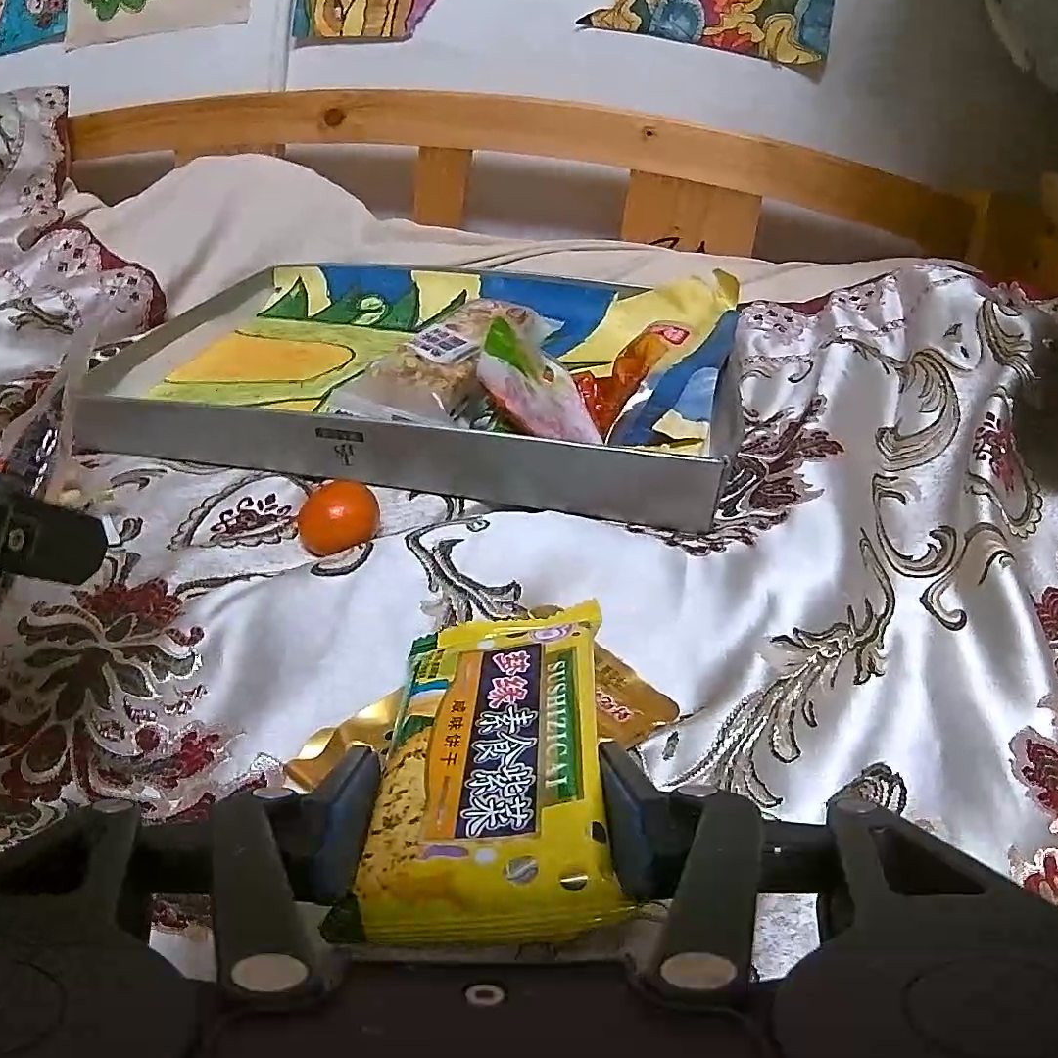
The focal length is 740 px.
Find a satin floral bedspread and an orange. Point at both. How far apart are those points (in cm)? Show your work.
Satin floral bedspread: at (1018, 663), depth ~ 20.9 cm
Orange: at (338, 517), depth ~ 28.8 cm
Offset in the image plane ~ 25.3 cm
Depth offset = 28.8 - 20.9 = 7.9 cm
Distance = sqrt(offset in the image plane**2 + depth offset**2) = sqrt(25.3**2 + 7.9**2) = 26.5 cm
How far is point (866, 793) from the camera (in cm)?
17.8
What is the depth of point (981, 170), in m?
0.511
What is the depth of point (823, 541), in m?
0.276
